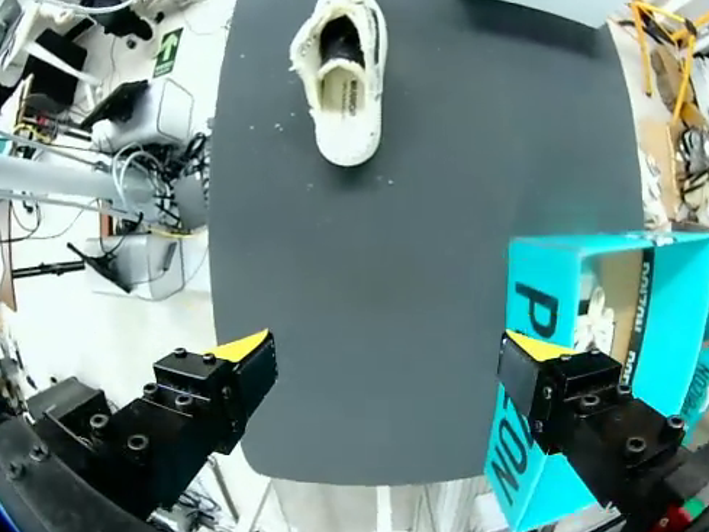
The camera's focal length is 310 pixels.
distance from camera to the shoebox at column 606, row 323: 0.280m
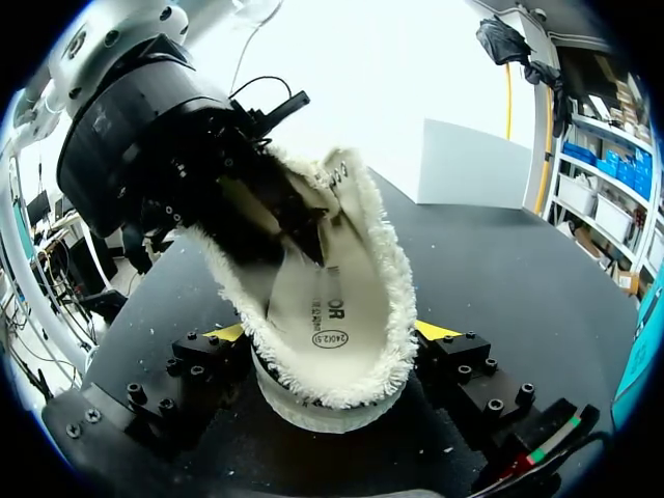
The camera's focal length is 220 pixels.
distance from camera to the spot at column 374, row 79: 1.090m
